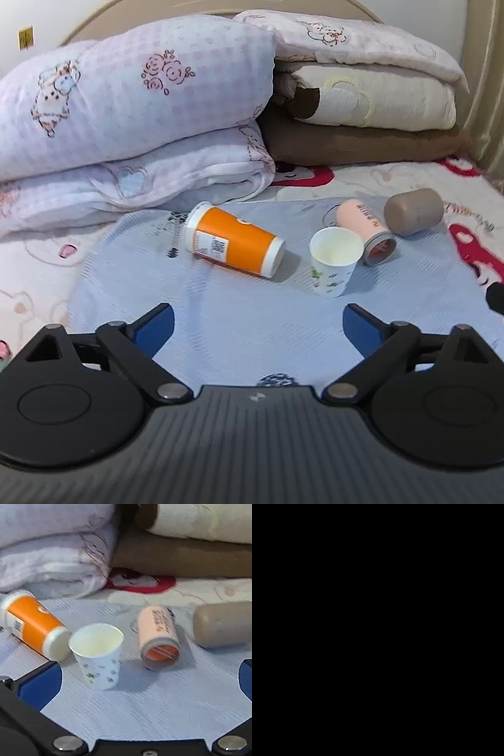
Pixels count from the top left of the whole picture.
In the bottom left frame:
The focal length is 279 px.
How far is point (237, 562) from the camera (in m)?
0.68
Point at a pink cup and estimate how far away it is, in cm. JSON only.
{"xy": [159, 636], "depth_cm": 40.8}
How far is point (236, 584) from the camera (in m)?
0.69
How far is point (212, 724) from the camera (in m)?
0.34
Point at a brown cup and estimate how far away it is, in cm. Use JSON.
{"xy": [226, 623], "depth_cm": 43.9}
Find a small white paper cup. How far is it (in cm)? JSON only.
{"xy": [97, 654], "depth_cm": 36.7}
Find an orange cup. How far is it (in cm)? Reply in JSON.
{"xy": [35, 625], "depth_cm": 42.3}
